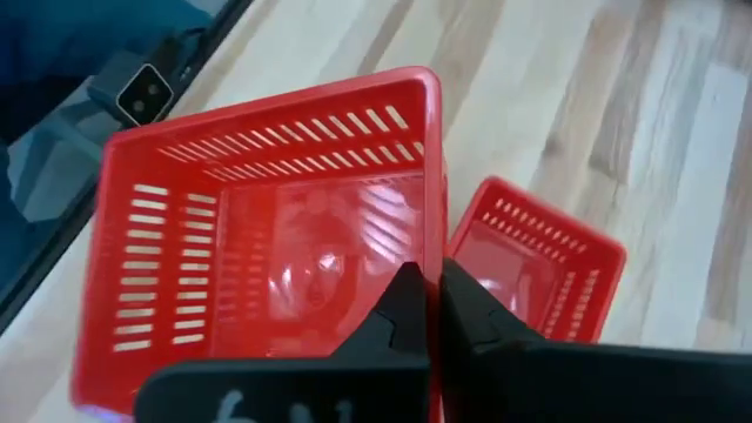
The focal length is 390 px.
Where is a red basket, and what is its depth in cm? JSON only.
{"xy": [542, 260], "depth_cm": 31.9}
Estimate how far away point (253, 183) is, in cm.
19.2
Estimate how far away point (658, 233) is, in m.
0.34
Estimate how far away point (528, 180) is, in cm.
34.6
